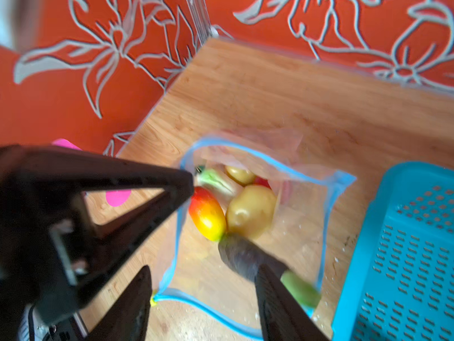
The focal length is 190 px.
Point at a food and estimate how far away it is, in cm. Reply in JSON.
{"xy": [250, 211], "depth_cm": 27.2}
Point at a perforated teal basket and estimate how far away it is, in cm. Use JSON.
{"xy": [412, 293], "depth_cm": 25.7}
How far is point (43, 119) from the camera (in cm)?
41.1
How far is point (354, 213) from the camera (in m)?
0.312
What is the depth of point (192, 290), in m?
0.345
